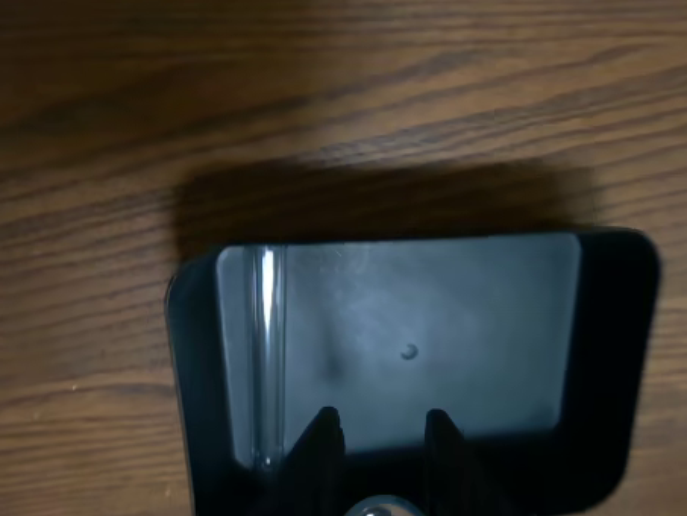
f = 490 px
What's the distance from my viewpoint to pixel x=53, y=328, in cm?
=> 20.6 centimetres
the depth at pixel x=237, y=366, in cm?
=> 21.4 centimetres
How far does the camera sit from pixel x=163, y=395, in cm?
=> 21.8 centimetres
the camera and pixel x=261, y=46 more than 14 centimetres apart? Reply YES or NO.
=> YES
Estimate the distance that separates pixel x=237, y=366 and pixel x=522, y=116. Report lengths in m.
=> 0.162 metres
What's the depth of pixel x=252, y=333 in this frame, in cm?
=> 21.2 centimetres
